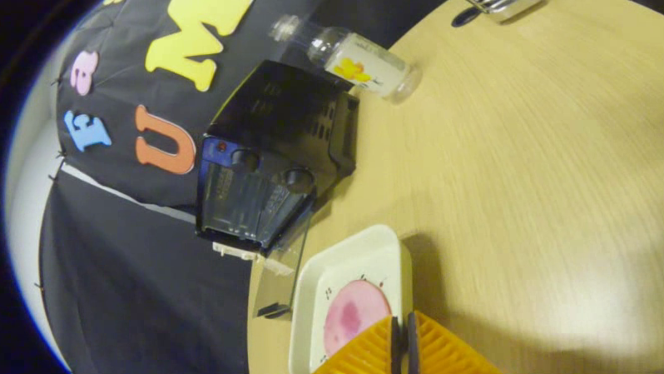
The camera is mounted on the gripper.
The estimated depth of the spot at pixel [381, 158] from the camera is 299 mm.
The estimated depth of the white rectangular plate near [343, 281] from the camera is 217 mm.
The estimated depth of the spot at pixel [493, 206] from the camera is 140 mm.
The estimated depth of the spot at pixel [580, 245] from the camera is 81 mm.
